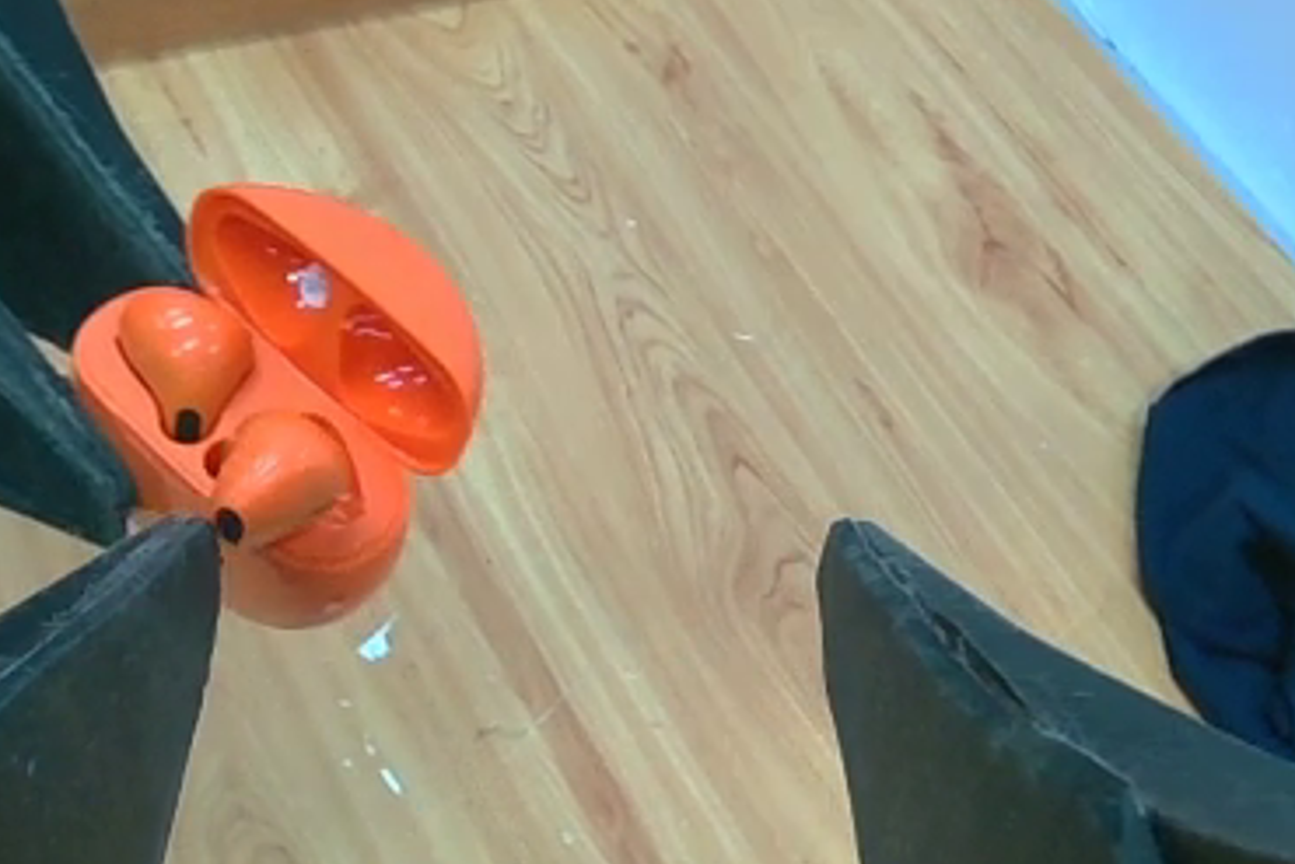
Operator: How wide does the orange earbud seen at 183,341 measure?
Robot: I'd say 1.3cm.
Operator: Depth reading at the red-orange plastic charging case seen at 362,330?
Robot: I'd say 16.7cm.
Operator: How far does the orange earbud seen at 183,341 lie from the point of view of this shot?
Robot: Around 16.3cm.
